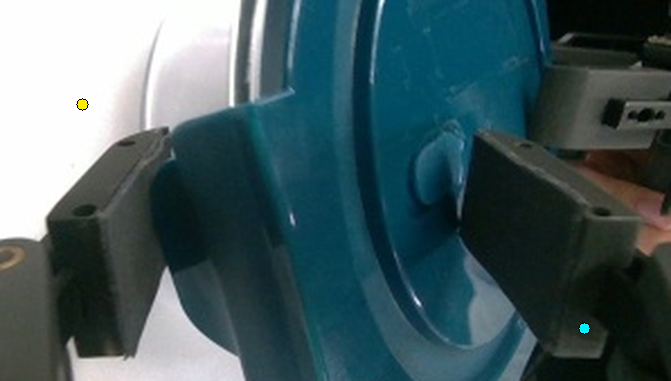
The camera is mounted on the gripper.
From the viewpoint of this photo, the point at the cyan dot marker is 84 mm away.
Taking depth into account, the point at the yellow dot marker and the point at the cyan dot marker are 123 mm apart.
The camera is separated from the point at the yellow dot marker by 123 mm.
